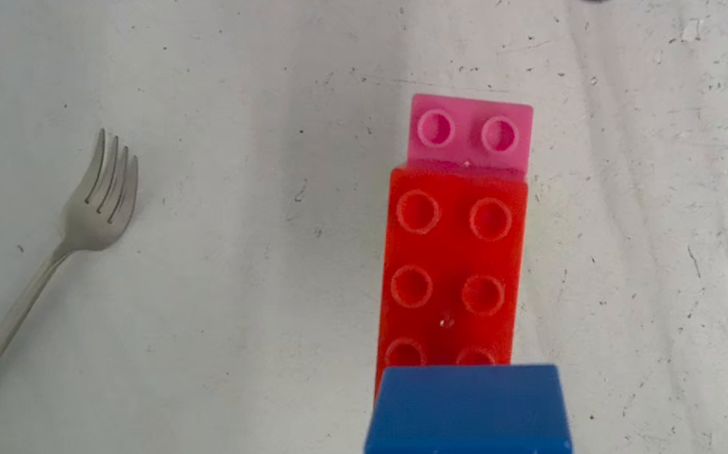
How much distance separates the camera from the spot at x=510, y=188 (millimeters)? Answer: Approx. 125 millimetres
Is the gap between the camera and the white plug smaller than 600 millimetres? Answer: I don't see the white plug anywhere in the frame.
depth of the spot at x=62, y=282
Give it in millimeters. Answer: Approx. 278 millimetres
